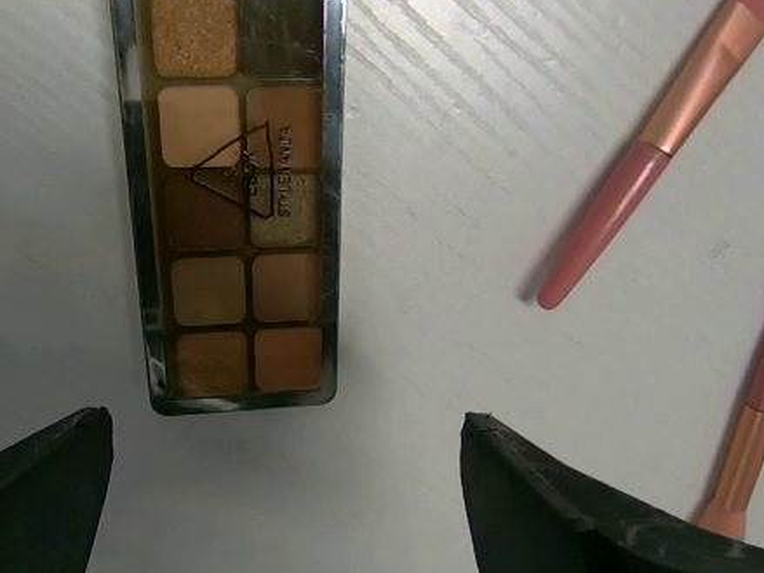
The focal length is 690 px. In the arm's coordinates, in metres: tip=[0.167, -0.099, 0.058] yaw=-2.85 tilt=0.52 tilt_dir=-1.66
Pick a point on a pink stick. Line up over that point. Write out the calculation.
Pink stick: pixel (669, 124)
Spot straight below the gripper: (256, 347)
Error right in the picture ≈ 0.109 m
Error up in the picture ≈ 0.057 m
Picture right, in the arm's axes = (cos(yaw), sin(yaw)) = (cos(-2.85), sin(-2.85)) = (-0.958, -0.287)
Picture up, in the arm's axes = (-sin(yaw), cos(yaw)) = (0.287, -0.958)
Move = error right × picture right + error up × picture up = 0.109 × (-0.958, -0.287) + 0.057 × (0.287, -0.958) = (-0.088, -0.086) m
New position = tip + move = (0.167, -0.099) + (-0.088, -0.086) = (0.079, -0.185) m
Distance to move = √((-0.088)² + (-0.086)²) = 0.123 m
Lined up already (within 0.02 m)? 0.123 ≥ 0.02, so no
